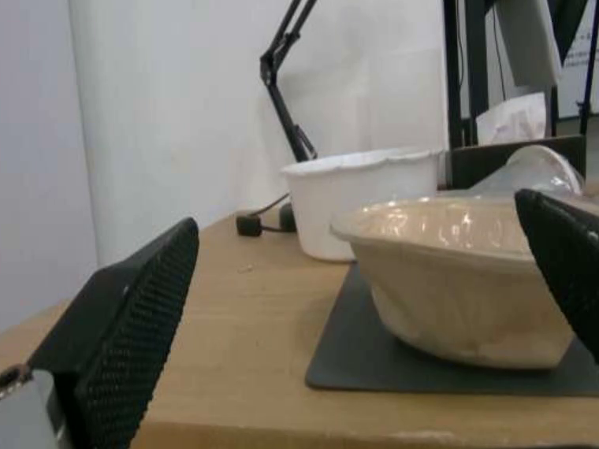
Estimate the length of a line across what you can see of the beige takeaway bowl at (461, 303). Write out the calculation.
Physical span ≈ 13.9 cm
Opposite edges: (415, 200), (490, 366)
Span in the image = √((490 − 415)² + (366 − 200)²) = 182 px
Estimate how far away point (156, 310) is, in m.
0.091
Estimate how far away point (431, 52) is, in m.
0.738
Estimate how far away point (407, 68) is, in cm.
75.9
